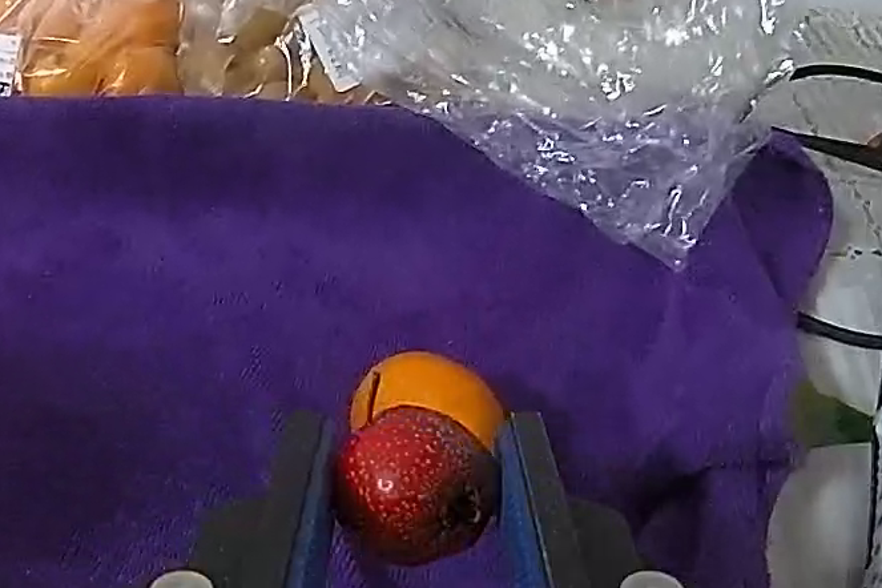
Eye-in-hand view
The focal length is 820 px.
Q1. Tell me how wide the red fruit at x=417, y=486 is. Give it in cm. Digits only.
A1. 2.3

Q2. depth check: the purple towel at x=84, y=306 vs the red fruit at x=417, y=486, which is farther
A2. purple towel

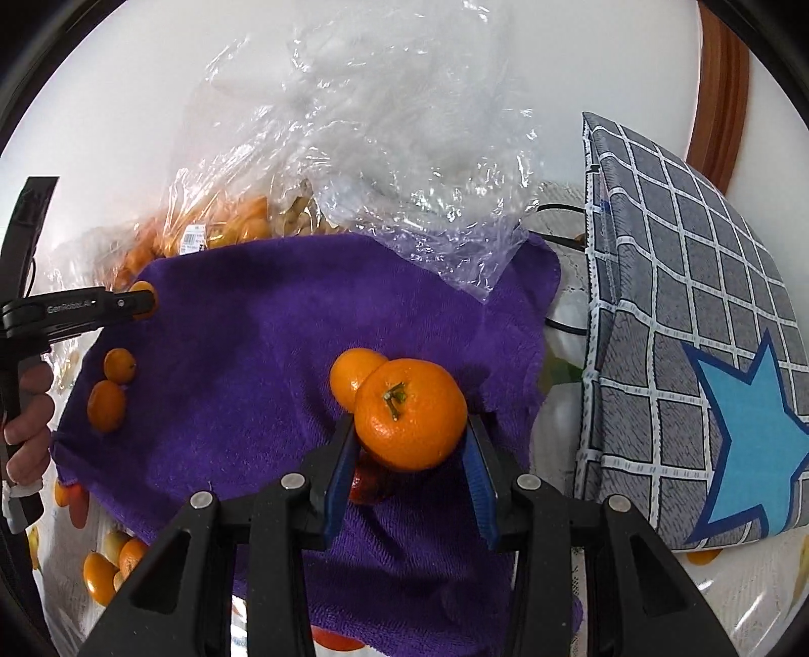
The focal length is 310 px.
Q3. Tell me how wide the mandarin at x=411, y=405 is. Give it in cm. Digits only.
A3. 3.9

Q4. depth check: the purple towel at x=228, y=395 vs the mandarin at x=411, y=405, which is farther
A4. purple towel

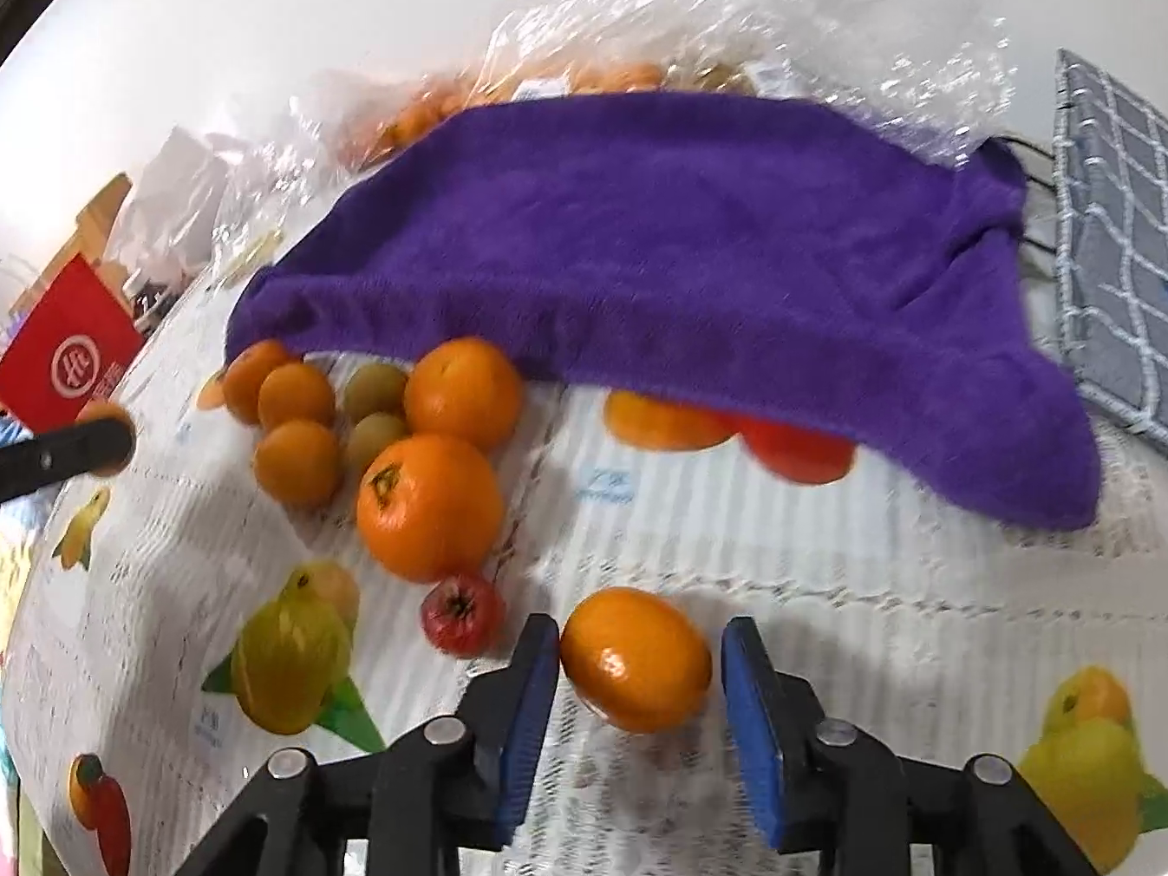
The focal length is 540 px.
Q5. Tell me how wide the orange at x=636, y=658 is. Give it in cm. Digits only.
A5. 2.9

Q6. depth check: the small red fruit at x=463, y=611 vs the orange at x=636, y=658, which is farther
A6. small red fruit

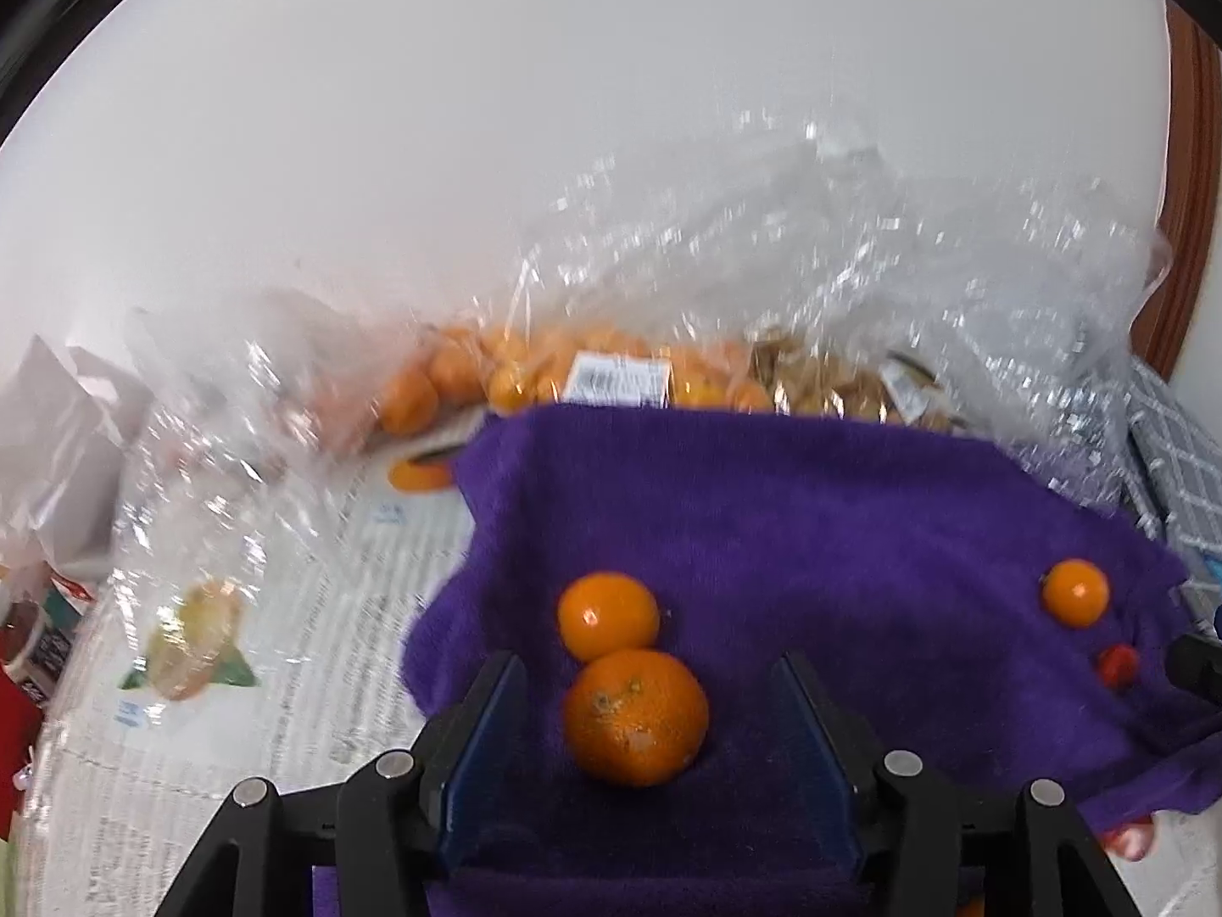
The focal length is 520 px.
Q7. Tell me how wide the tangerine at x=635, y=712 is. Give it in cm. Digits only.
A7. 4.1

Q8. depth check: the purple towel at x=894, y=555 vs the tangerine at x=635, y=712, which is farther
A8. purple towel

